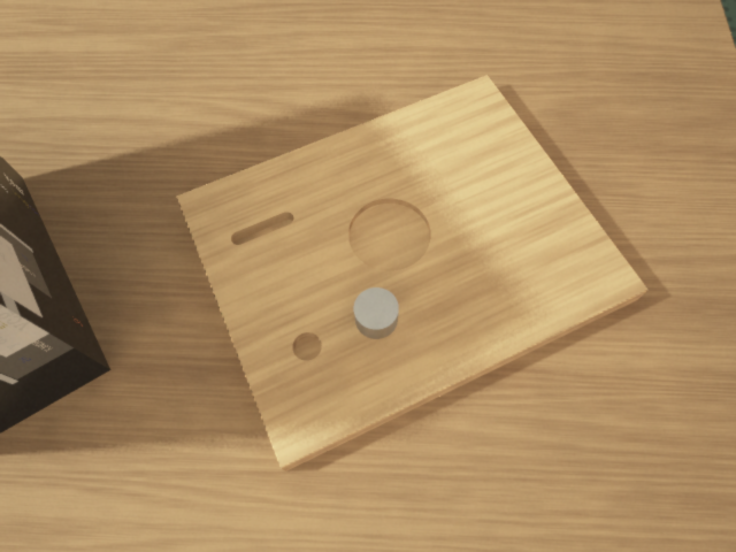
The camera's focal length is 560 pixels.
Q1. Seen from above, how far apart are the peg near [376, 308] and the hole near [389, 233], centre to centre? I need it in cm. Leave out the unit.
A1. 5.1

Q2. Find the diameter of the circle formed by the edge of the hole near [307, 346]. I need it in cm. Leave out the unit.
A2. 1.5

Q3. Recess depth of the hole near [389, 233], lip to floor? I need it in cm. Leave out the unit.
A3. 0.5

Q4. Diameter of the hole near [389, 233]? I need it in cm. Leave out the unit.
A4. 4.6

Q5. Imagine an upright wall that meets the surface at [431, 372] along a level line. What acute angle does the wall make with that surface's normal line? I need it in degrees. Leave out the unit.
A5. 0

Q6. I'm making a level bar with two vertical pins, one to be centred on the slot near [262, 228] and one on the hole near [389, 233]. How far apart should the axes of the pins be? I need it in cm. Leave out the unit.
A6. 7.2

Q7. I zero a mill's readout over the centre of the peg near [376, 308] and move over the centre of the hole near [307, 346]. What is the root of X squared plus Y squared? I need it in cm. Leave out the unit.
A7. 3.8

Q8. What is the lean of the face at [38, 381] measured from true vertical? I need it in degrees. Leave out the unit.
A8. 0

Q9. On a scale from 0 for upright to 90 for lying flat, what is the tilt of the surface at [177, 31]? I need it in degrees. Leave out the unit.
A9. 90

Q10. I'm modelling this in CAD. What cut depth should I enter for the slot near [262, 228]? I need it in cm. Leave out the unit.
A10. 0.9

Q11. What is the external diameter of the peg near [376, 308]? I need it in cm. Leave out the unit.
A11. 2.2

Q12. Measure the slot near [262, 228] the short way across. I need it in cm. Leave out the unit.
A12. 0.9

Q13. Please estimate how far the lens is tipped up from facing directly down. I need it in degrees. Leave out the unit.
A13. 25

